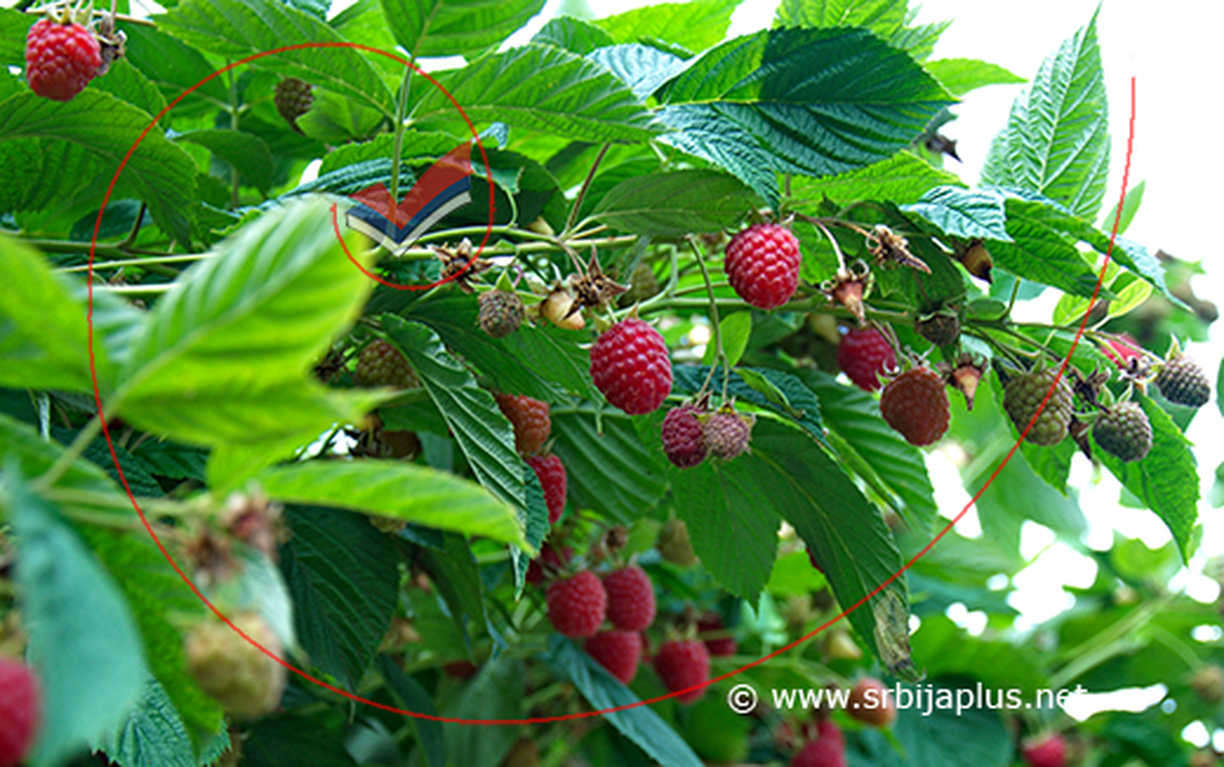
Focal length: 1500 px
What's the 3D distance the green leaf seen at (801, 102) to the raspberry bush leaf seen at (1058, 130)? 83mm
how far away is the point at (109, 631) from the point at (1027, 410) 248mm
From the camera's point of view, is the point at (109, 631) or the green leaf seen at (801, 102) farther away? The green leaf seen at (801, 102)
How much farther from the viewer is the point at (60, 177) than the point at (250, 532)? 199mm
